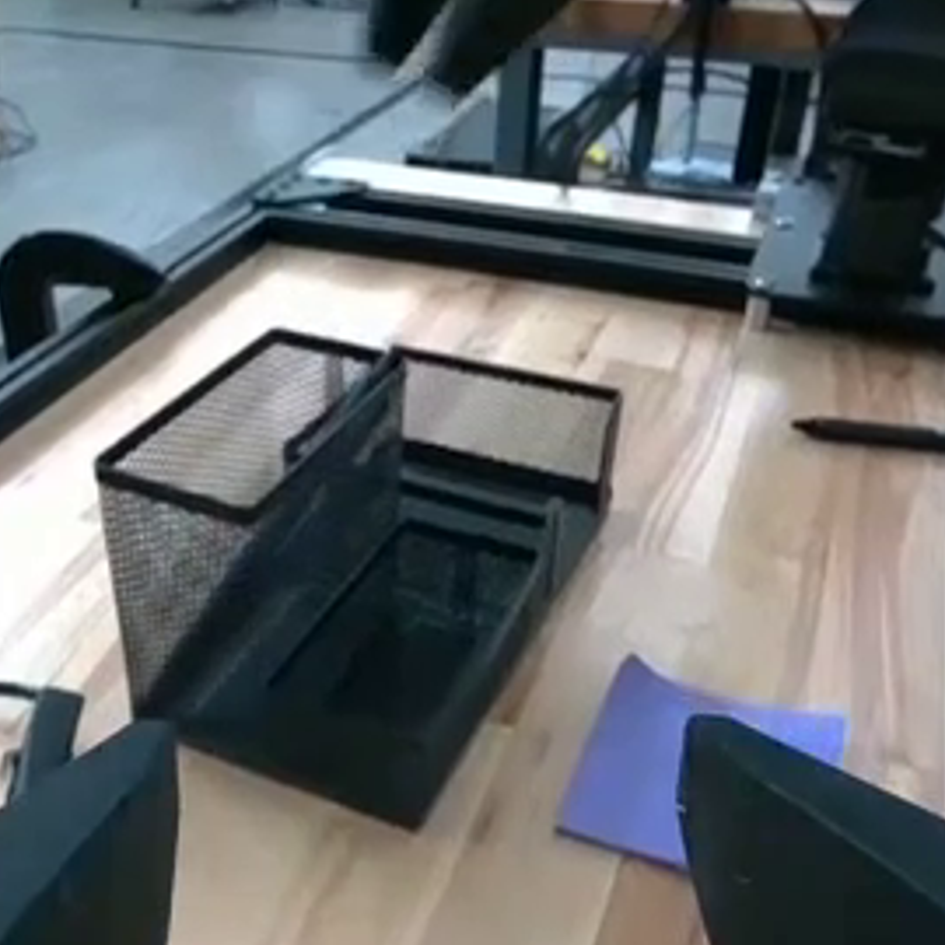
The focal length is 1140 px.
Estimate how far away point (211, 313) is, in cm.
65.9
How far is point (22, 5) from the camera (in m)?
5.327
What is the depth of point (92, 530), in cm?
48.0
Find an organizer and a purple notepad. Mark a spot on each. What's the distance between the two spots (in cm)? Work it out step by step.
Organizer: at (358, 498), depth ≈ 39.5 cm
Purple notepad: at (614, 813), depth ≈ 35.0 cm
Offset in the image plane ≈ 12.8 cm
Depth offset = 39.5 - 35.0 = 4.5 cm
Straight-line distance = sqrt(offset in the image plane^2 + depth offset^2) = sqrt(12.8^2 + 4.5^2) = 13.6 cm
